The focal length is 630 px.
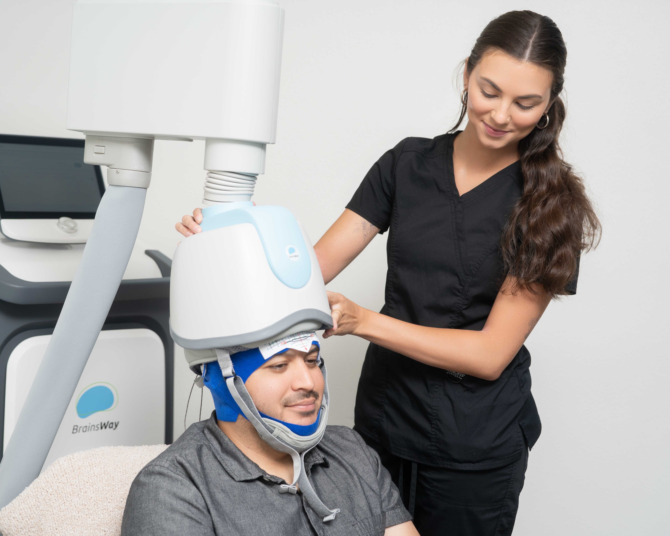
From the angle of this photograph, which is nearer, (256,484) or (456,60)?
(256,484)

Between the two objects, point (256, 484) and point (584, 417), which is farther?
point (584, 417)

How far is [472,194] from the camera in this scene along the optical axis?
1.48 metres

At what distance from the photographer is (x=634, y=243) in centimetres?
233

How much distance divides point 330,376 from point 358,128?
3.16ft

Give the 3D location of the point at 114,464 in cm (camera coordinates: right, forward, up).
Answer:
(-47, 133, -42)

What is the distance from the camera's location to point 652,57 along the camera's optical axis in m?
2.23

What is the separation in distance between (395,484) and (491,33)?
1097 millimetres

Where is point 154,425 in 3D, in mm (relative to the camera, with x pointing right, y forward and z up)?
(-496, 1717, -431)

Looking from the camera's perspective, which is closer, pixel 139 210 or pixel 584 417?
pixel 139 210

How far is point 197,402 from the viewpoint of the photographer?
2.52 m

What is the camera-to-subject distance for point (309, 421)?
1176mm

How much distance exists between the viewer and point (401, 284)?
1518 mm

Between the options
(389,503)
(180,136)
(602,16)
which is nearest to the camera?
(180,136)

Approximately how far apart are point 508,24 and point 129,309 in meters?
1.14

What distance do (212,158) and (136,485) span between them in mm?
589

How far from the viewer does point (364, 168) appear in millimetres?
2344

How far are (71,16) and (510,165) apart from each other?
166cm

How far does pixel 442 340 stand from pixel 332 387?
1187 millimetres

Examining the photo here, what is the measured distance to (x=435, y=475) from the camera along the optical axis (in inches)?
58.4

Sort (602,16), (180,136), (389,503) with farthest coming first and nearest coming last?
(602,16) → (389,503) → (180,136)

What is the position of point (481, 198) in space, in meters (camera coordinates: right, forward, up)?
(0.34, 1.47, 0.16)

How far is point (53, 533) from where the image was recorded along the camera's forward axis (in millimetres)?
1202
